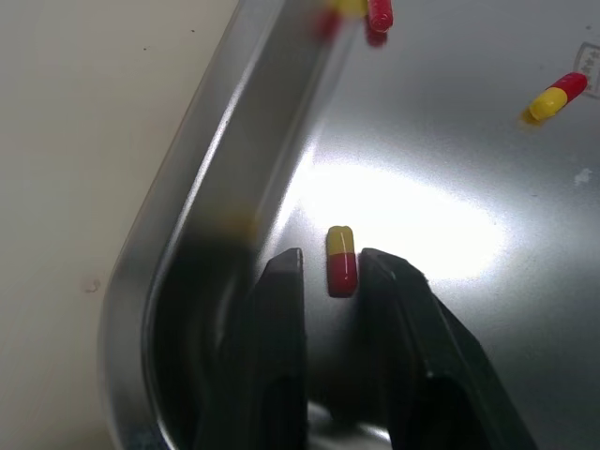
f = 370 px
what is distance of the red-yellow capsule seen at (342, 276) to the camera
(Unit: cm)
The red-yellow capsule seen at (342, 276) sits about 10.2 centimeters away.

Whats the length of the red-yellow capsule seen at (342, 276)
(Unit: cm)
Maybe 2.0 centimeters.

